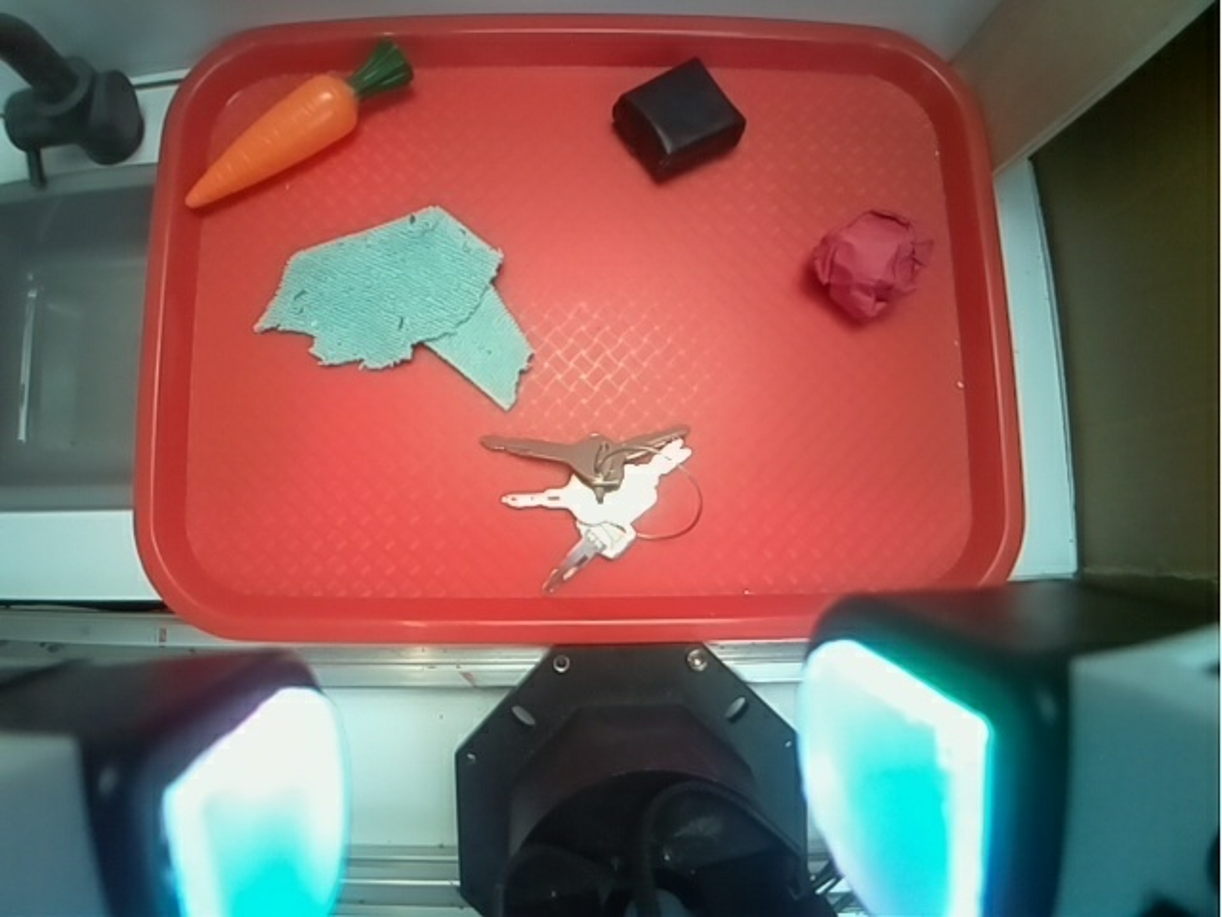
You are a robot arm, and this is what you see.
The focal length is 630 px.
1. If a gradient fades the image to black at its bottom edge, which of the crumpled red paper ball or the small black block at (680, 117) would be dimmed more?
the crumpled red paper ball
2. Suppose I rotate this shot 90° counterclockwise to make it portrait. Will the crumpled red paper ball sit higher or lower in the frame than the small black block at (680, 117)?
higher
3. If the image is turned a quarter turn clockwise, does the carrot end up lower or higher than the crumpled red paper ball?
higher
